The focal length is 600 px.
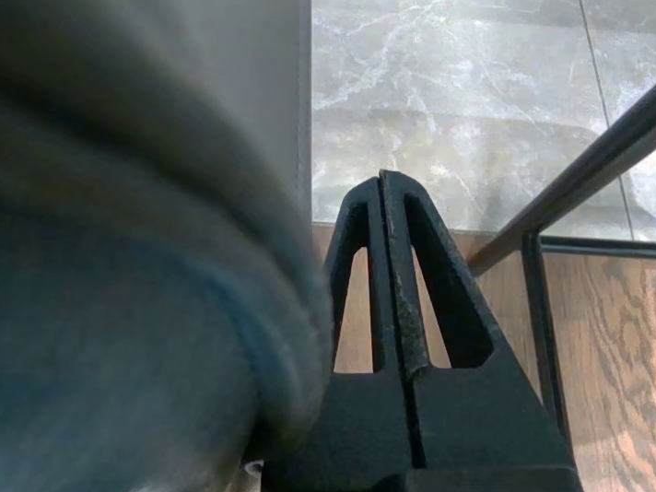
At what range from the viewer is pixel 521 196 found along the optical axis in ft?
3.07

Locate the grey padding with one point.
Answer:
(22, 250)

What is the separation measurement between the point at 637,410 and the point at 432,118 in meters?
0.54

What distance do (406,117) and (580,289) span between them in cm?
39.7

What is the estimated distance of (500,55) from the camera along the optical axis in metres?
1.08

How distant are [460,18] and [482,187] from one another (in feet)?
1.26

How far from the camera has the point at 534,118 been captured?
101.3 cm

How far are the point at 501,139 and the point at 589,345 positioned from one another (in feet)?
1.19

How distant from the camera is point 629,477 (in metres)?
0.76

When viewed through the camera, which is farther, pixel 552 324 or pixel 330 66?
pixel 330 66

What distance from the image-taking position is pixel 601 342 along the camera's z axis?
0.84m

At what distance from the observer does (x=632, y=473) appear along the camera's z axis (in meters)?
0.76

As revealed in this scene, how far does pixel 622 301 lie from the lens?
0.86m

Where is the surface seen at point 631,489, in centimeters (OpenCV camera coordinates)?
(38.3, 30.6, 75.3)

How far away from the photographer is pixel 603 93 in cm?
103.7

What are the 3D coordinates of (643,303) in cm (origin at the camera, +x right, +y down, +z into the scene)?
(46.2, 8.4, 86.2)
